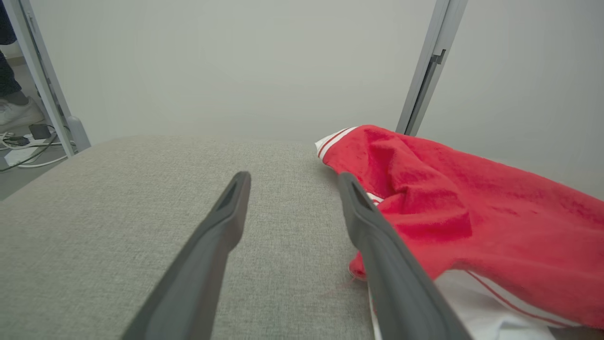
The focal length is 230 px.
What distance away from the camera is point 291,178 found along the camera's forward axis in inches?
11.13

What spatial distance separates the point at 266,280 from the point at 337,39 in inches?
21.94

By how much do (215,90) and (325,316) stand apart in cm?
62.4

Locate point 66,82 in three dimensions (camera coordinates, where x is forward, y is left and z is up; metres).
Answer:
(0.641, 0.688, 0.236)

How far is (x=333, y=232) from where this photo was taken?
0.21 metres

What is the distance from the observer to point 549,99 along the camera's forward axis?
596 mm

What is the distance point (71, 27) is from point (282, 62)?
22.11 inches

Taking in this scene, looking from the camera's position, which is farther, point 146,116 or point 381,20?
point 146,116

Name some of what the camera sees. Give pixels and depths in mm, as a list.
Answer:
- metal post [427,71]: 599 mm

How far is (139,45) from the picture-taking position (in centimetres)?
58.1

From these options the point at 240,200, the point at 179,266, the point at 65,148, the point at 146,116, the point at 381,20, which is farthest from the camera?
the point at 65,148

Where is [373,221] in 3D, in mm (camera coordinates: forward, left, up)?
(75, -24, -19)

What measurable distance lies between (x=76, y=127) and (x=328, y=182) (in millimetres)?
883

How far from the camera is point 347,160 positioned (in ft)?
0.86

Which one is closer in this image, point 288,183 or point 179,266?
point 179,266

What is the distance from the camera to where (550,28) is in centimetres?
51.0

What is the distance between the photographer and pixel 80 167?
28.9cm

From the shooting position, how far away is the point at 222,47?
22.67 inches
